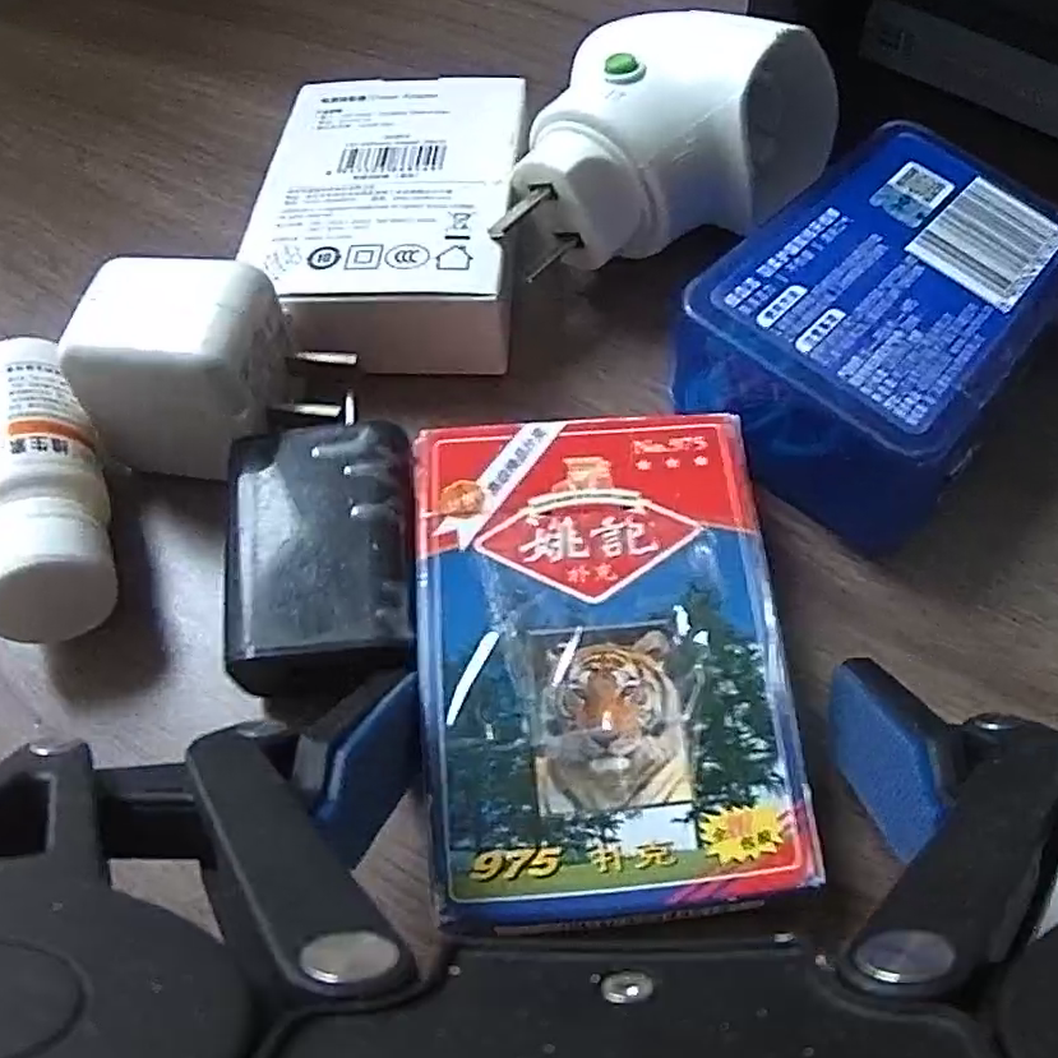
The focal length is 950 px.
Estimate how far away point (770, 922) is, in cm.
14.5
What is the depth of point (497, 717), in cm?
14.5
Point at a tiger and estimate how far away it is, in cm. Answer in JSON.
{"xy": [610, 714], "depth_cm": 14.6}
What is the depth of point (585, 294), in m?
0.219
